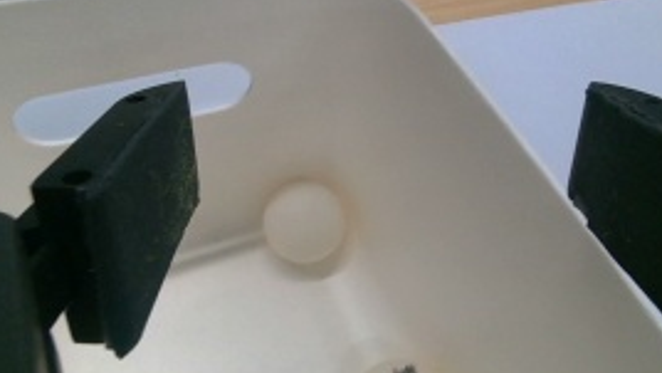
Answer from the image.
does the point at (x=473, y=181) sit closer to the lens than the point at (x=349, y=53) does
True or false? true
Could you figure out which of the point at (x=85, y=48) and the point at (x=529, y=223) is farther away? the point at (x=85, y=48)
I need to know if the point at (x=495, y=109) is closer than 200 millimetres to the camera. True or false? true
